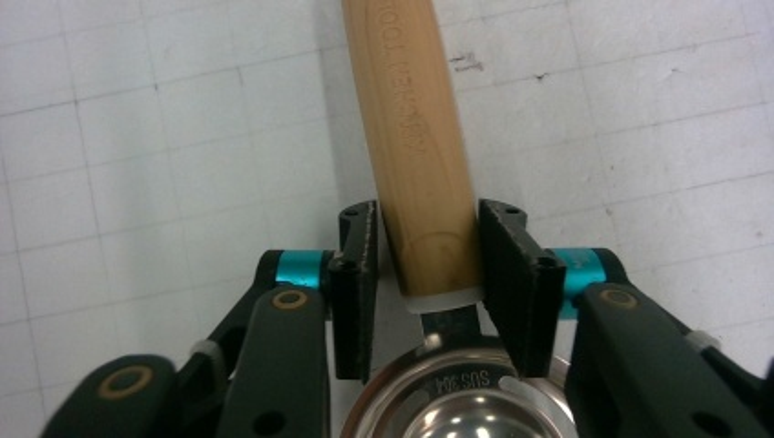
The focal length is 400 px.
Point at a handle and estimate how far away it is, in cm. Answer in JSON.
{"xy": [420, 137], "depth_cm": 8.3}
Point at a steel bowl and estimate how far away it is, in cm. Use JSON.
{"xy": [460, 407], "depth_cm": 9.4}
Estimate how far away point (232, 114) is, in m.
0.113
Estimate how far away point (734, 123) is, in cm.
11.1
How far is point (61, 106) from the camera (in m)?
0.114
